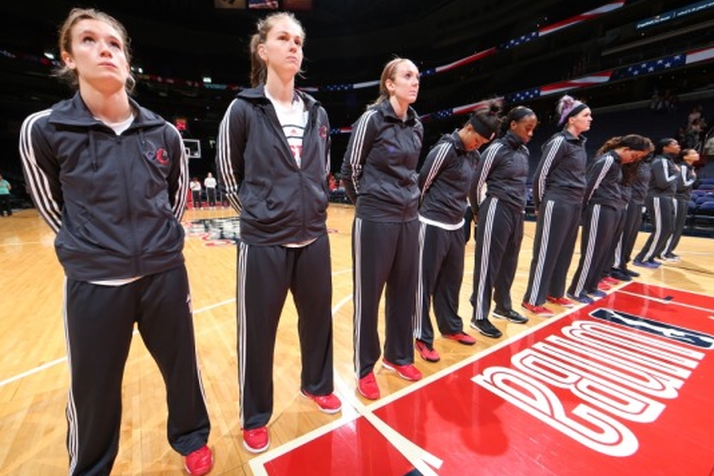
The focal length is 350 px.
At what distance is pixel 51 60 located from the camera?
60.5 feet

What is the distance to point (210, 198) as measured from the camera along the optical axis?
17.8 meters

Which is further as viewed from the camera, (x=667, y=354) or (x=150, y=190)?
(x=667, y=354)

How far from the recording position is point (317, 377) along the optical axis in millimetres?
2014

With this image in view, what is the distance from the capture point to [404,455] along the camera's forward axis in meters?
1.69

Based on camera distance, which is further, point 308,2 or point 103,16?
point 308,2

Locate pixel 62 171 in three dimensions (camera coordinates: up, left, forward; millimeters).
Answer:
(241, 1082, 1303)

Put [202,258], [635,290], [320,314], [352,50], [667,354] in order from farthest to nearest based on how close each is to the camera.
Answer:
[352,50] → [202,258] → [635,290] → [667,354] → [320,314]

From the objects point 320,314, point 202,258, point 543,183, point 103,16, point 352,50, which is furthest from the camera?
point 352,50

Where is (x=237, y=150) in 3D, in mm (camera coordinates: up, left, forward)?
(423, 579, 1719)

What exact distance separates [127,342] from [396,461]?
1.32 metres

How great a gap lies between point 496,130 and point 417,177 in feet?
2.20

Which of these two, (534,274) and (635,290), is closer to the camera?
(534,274)

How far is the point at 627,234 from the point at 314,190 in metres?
5.20

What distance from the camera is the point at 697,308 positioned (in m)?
3.68

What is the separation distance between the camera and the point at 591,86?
14.0 m

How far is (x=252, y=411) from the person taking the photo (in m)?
1.78

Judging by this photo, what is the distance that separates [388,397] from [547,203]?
261cm

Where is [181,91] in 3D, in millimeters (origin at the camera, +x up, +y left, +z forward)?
(9735, 11710, 23741)

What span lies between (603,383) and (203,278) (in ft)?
15.2

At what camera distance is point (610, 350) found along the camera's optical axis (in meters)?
2.73

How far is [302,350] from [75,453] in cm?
104

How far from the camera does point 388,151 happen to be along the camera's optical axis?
2104mm
